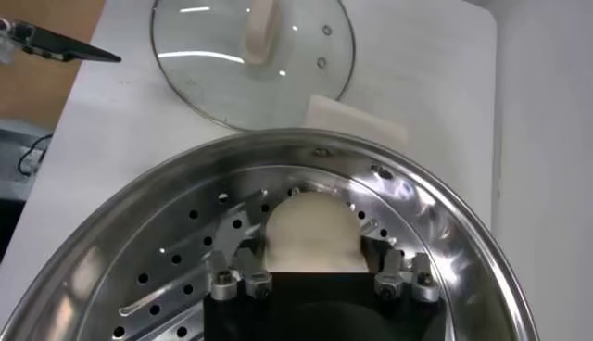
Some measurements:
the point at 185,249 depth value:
22.2 centimetres
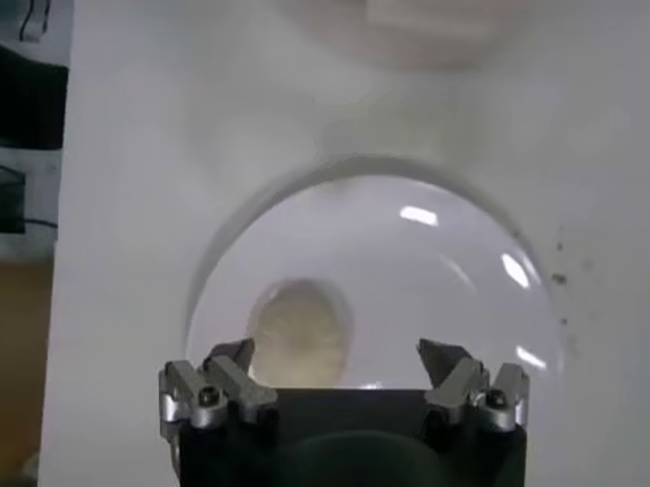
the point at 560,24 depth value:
40.6 centimetres
